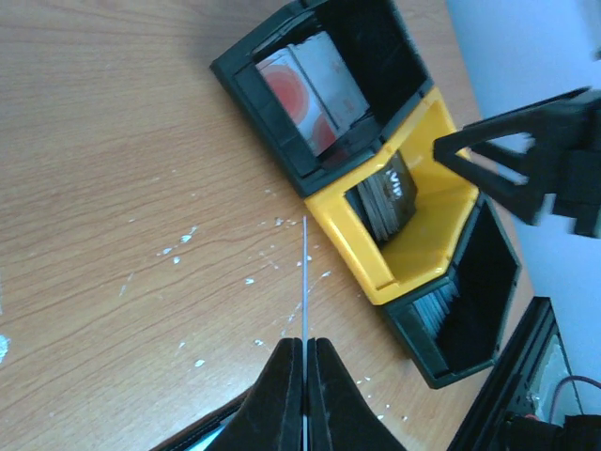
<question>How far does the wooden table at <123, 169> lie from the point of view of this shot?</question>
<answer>234 mm</answer>
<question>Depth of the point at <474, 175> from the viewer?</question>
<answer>230 mm</answer>
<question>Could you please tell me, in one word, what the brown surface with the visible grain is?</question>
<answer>Table</answer>
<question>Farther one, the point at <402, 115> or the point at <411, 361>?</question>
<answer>The point at <411, 361></answer>
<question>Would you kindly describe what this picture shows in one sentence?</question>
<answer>A dark gripper is seen above a wood-grain surface scattered with small pale flecks, next to a row of two dark bins and a yellow bin holding flat items.</answer>
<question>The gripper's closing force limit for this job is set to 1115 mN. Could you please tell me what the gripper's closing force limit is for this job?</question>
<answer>The gripper's closing force limit is 1115 mN.</answer>
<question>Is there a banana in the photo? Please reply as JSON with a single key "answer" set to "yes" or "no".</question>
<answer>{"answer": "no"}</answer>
